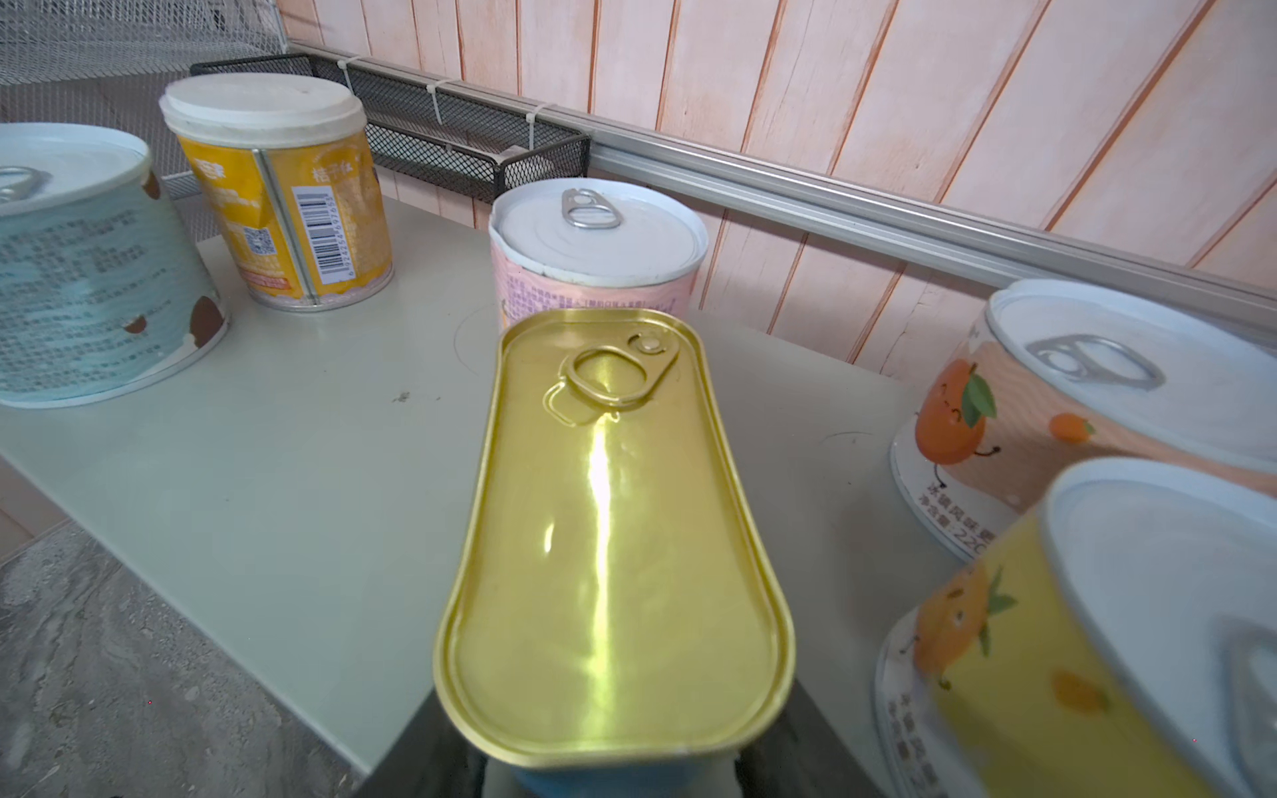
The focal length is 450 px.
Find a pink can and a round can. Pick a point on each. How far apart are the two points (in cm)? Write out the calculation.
Pink can: at (592, 242), depth ≈ 14.0 cm
Round can: at (113, 311), depth ≈ 14.6 cm
Difference in the image plane ≈ 15.9 cm
Depth difference = 14.6 - 14.0 = 0.6 cm
Straight-line distance = √(difference in the image plane² + depth difference²) = √(15.9² + 0.6²) = 15.9 cm
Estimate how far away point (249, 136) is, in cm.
15.7
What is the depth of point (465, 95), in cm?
39.4
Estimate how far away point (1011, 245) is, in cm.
27.7
